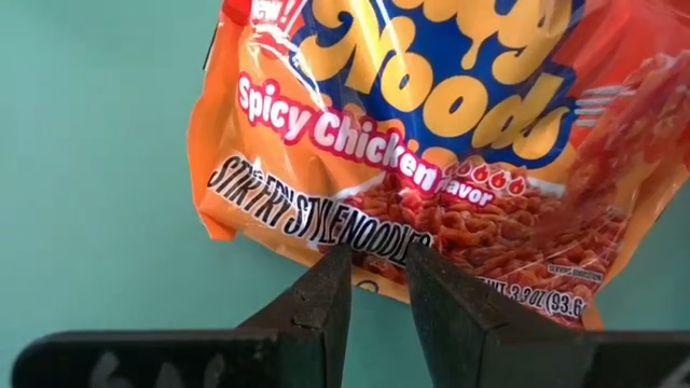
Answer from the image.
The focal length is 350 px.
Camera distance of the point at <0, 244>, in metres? 0.105 metres
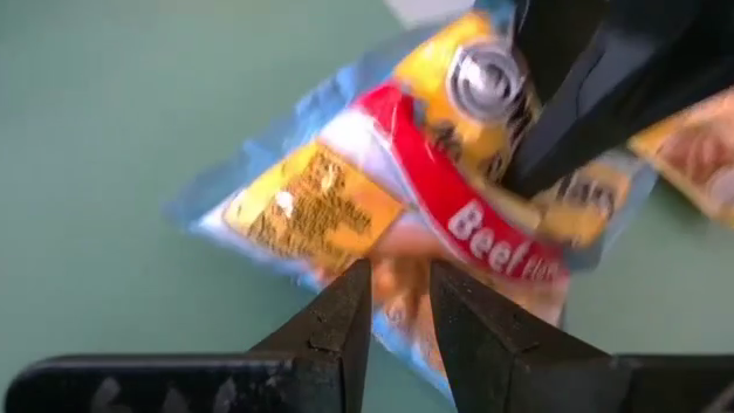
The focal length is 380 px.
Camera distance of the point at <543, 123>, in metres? 0.103 metres
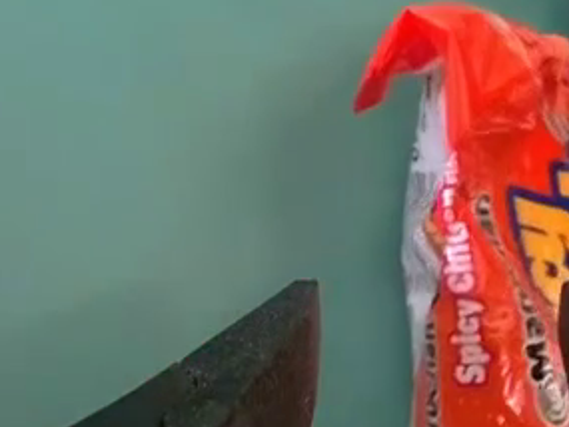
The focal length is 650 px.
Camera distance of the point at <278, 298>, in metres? 0.099 metres
